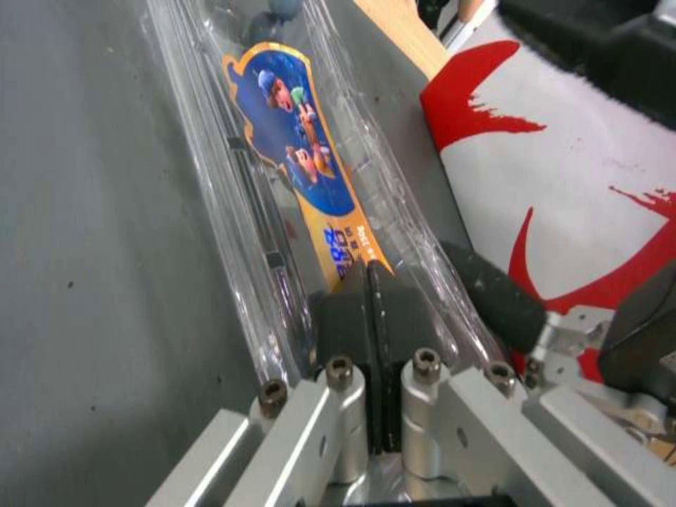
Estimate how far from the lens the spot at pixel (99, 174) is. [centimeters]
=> Around 10.9cm.
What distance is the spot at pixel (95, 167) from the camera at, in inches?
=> 4.3in, roughly.
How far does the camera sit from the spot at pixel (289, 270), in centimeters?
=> Around 13.6cm.
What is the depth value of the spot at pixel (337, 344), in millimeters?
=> Approximately 100mm.
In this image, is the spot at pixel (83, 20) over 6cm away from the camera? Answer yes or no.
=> Yes.
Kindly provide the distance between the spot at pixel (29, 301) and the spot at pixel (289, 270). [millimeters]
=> Best guess: 77mm.
